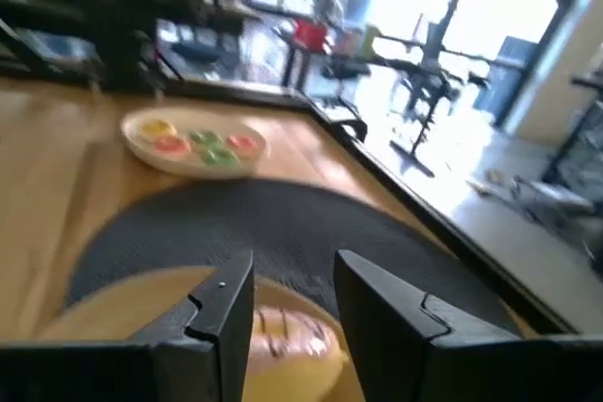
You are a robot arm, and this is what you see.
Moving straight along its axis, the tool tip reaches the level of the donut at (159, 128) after 0.402 meters.
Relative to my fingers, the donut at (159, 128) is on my left.
